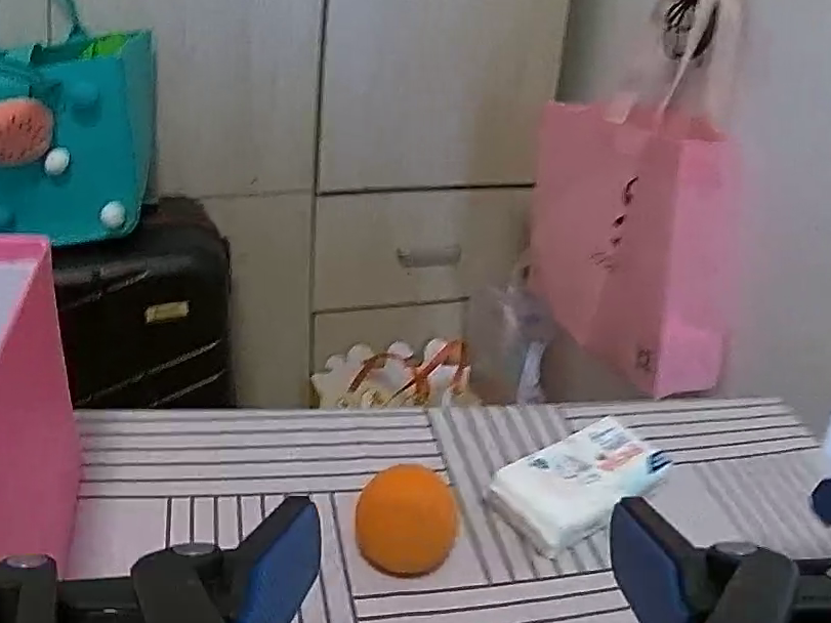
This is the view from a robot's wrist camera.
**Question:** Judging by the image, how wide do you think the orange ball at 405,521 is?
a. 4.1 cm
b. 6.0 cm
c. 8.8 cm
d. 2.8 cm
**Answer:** a

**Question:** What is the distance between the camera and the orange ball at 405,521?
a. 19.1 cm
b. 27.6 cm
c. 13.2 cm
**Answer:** b

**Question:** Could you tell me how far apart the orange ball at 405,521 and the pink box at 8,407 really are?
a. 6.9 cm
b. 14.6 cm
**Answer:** b

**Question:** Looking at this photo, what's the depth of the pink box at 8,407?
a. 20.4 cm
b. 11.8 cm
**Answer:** a

